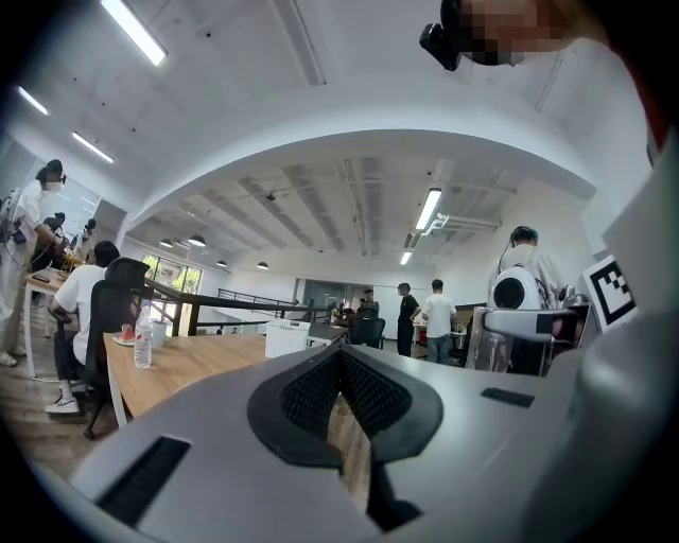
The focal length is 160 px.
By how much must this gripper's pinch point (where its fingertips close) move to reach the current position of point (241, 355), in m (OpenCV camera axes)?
(-0.556, 0.440, 0.662)

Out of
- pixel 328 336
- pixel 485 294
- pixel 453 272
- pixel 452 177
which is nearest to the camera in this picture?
pixel 328 336

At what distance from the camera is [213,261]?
6253mm

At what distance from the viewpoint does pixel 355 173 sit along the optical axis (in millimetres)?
2624

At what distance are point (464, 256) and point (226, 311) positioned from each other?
1017.4cm

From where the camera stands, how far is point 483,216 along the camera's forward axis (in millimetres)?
2790

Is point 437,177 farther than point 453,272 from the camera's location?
No

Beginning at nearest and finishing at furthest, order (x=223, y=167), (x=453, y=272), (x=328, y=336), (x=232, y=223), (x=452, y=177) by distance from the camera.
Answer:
(x=223, y=167), (x=328, y=336), (x=452, y=177), (x=453, y=272), (x=232, y=223)

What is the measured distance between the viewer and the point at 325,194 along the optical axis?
3570mm

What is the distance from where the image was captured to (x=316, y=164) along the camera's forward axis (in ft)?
8.939

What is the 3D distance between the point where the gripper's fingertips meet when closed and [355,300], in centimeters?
636.2

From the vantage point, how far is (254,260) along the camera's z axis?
268.35 inches

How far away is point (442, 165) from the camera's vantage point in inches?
76.02

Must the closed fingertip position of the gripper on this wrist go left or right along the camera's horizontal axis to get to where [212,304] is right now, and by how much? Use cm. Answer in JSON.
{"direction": "left", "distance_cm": 113.2}

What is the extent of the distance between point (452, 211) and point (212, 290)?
9028mm

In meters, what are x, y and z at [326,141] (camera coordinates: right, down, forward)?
(-0.075, -0.843, 0.891)

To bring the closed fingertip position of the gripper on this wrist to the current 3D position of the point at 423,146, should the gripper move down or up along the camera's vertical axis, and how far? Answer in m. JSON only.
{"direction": "up", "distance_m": 0.848}

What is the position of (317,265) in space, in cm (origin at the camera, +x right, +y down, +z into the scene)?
(-81.7, -15.8, 654.2)

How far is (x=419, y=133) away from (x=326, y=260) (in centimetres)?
589.8

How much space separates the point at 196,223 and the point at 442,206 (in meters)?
8.060

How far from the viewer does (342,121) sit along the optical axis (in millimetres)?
864

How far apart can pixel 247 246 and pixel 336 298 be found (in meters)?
4.525

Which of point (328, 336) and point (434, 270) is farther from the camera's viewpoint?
point (434, 270)

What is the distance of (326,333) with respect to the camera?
2.017m

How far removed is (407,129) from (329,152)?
1.764ft

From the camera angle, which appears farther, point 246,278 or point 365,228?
point 246,278

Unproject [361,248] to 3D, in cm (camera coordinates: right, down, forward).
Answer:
(90.5, -80.1, 608.9)
